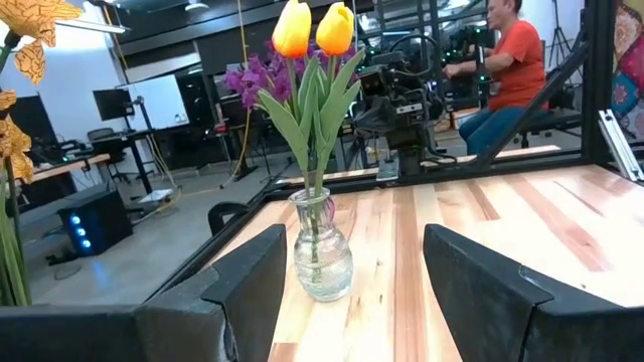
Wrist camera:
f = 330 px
Which has the larger distance to the camera, the spot at pixel (126, 270) or the spot at pixel (91, 303)? Tell me briefly.
That's the spot at pixel (126, 270).

i need the depth for the spot at pixel (511, 109)
Tell me briefly.
Depth: 7.4 feet.

How far into the scene is the spot at pixel (396, 104), counting from the camera? Tell me briefly.
Roughly 1.9 feet.

Depth reading at the spot at pixel (247, 230)? Tell me briefly.
Roughly 2.2 feet from the viewpoint.

